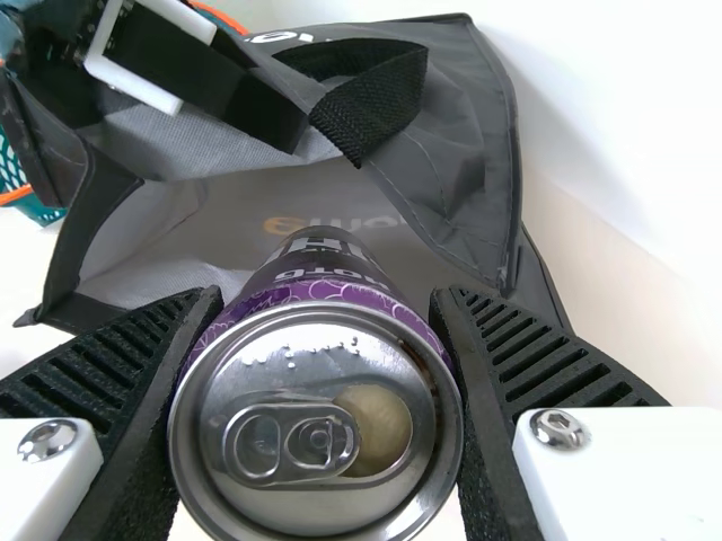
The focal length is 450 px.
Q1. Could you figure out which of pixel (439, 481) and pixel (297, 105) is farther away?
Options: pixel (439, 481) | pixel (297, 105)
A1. pixel (297, 105)

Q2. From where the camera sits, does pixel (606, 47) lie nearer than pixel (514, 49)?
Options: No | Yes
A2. Yes

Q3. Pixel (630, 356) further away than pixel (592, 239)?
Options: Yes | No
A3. No

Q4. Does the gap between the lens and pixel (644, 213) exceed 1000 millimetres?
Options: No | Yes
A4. No

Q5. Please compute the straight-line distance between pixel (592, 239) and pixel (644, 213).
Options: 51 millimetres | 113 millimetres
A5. 51 millimetres

